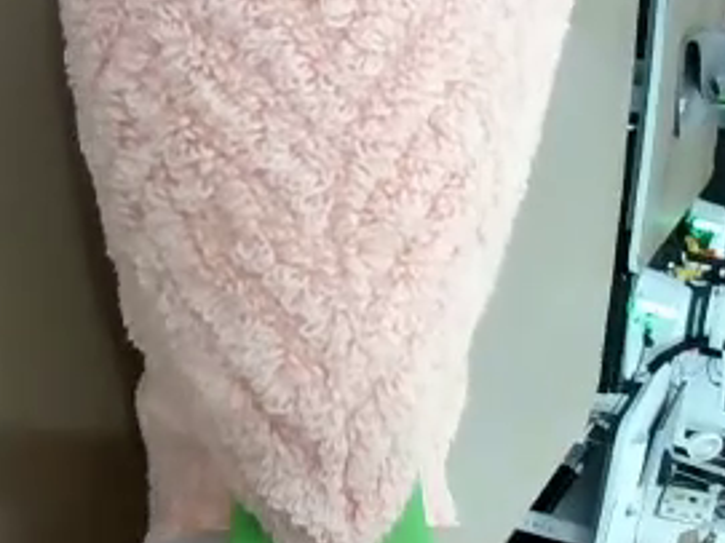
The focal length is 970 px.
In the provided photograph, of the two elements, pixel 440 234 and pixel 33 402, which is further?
pixel 33 402

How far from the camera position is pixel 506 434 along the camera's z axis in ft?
1.941

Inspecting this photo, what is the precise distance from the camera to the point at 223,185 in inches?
4.29

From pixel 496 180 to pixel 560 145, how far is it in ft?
1.599

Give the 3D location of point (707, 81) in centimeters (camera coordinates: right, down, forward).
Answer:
(77.7, -41.9, 206.1)

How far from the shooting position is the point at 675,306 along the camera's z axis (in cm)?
177.3

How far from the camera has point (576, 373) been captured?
762mm

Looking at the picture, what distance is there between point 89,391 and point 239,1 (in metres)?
0.145

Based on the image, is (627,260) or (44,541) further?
(627,260)

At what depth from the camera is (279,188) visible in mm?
109

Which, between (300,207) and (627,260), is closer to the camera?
(300,207)

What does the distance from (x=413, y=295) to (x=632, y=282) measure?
1.663 metres

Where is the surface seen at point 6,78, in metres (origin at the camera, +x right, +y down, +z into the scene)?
(-0.072, -0.038, 0.185)

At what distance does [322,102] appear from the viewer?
10.9 cm

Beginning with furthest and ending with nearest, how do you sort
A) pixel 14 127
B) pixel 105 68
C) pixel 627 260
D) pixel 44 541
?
1. pixel 627 260
2. pixel 44 541
3. pixel 14 127
4. pixel 105 68

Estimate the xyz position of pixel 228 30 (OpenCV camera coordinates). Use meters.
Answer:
(-0.015, -0.027, 0.106)

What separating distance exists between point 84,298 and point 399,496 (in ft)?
0.409

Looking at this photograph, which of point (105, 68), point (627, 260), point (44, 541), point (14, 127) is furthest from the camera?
point (627, 260)

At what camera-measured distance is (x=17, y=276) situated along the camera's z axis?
19.9cm

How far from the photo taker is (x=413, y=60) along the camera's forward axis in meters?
0.111

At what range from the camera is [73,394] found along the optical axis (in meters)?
0.222

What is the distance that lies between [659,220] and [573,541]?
683 mm

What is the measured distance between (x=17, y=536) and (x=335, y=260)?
14.2 cm
